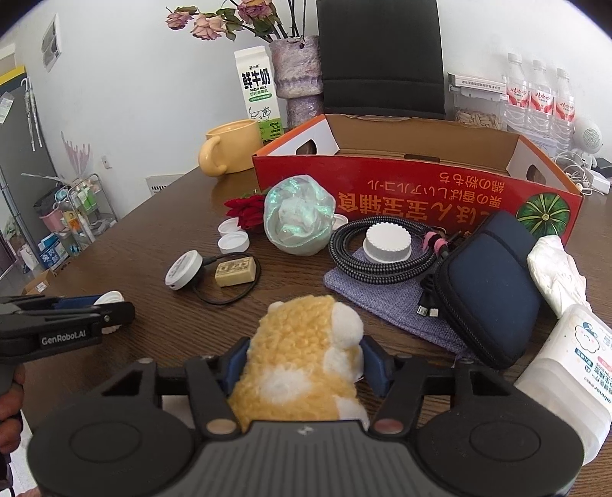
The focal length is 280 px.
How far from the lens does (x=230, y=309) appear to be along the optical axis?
212 mm

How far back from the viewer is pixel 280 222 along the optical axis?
21.4cm

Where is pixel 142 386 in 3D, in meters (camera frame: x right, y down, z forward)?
(-0.047, 0.032, 0.068)

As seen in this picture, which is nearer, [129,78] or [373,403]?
[373,403]

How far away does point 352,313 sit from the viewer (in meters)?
0.120

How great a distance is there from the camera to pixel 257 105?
54.0cm

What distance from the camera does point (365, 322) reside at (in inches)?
7.27

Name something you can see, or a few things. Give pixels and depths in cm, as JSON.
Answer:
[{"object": "yellow plush toy", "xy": [302, 344], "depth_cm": 10.7}, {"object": "open red cardboard box", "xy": [417, 168], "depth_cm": 21.4}]

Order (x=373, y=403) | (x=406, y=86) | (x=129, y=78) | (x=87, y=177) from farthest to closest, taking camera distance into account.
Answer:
(x=87, y=177) → (x=129, y=78) → (x=406, y=86) → (x=373, y=403)

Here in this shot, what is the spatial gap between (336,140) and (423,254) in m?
0.324

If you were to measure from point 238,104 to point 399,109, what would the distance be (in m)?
0.503

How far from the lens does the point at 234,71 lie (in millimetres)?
660

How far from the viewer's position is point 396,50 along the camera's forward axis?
15.61 inches

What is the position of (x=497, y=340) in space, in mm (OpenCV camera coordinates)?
(97, 33, 120)

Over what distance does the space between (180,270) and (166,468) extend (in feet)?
0.700

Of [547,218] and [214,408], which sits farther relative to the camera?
[547,218]

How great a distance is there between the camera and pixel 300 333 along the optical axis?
0.365 ft

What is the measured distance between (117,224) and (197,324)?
0.317m
